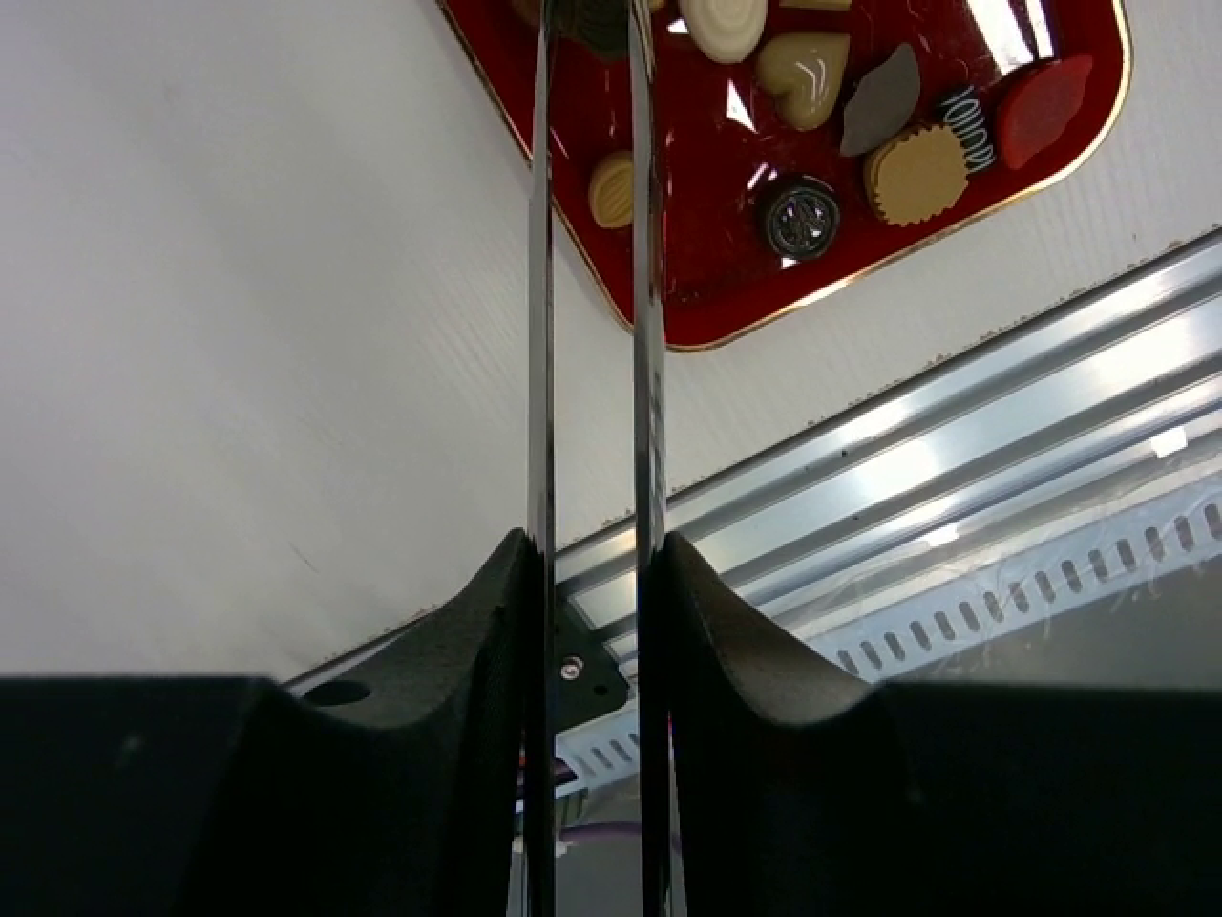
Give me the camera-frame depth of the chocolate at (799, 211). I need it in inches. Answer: 9 in
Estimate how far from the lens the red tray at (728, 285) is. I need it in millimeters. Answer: 263 mm
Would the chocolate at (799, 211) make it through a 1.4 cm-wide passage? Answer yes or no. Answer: no
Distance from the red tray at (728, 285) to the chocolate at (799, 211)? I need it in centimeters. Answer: 4 cm
